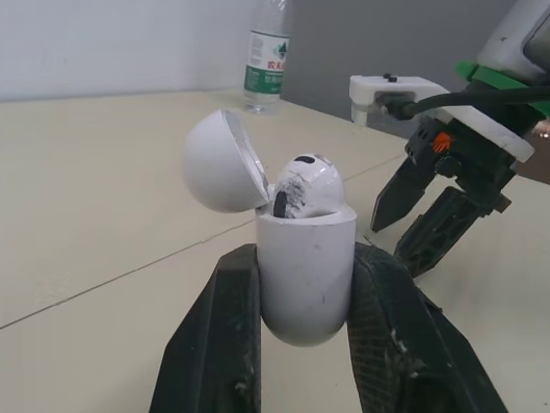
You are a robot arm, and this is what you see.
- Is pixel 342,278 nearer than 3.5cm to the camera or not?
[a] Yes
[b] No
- [b] No
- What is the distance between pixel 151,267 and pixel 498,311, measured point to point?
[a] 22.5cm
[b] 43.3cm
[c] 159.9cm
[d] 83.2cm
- [a] 22.5cm
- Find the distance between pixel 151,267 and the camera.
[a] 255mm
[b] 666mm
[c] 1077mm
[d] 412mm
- [a] 255mm
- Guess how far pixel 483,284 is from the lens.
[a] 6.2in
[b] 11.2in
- [b] 11.2in
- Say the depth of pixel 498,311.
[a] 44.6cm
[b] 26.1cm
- [b] 26.1cm
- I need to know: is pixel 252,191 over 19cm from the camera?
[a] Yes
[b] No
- [b] No
